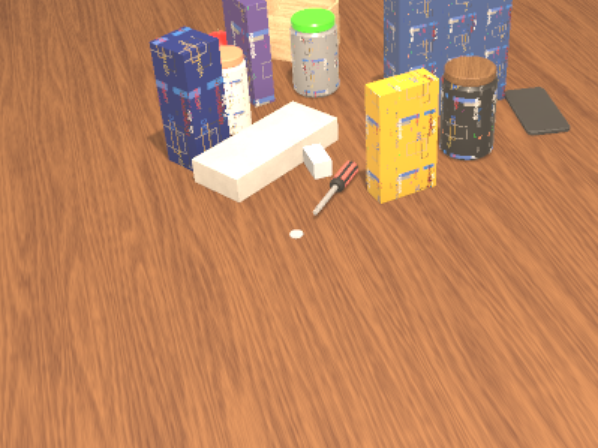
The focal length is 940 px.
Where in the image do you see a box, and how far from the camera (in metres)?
(448, 0), 1.481 metres

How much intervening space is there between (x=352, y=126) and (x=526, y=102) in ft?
0.977

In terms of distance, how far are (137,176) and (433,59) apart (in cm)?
51.0

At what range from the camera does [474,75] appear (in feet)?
4.577

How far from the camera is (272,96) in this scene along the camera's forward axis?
1660 mm

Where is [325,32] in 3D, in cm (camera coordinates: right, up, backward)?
(4.6, 32.3, -160.5)

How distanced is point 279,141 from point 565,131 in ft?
1.521

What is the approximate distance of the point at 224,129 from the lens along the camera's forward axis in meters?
1.485

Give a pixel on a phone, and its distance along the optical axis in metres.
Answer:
[537,111], 1.568 metres

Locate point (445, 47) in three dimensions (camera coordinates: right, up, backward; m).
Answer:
(0.236, 0.284, -1.525)

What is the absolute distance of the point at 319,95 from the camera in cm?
166.2

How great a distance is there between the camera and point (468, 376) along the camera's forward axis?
108.7 cm

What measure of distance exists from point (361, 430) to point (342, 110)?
0.734m

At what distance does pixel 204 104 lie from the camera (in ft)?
4.701

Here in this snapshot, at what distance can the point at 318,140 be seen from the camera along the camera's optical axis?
1.506 metres

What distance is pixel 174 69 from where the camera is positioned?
139.7 cm
